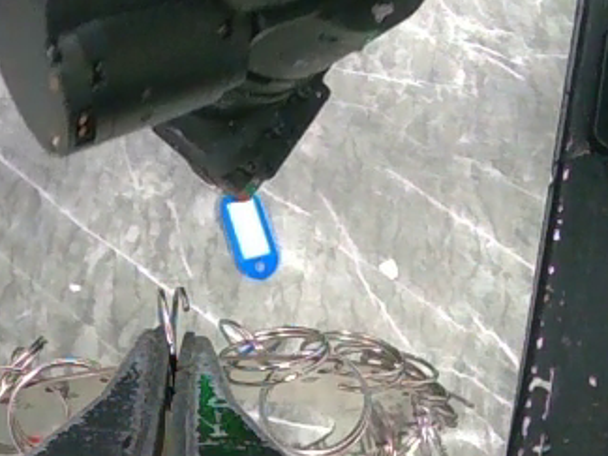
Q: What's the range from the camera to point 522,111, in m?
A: 0.475
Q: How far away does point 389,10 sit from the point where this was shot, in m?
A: 0.227
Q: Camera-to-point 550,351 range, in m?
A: 0.412
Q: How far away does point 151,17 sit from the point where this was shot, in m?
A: 0.188
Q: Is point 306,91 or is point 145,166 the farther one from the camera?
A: point 145,166
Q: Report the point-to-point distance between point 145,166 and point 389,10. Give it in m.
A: 0.238
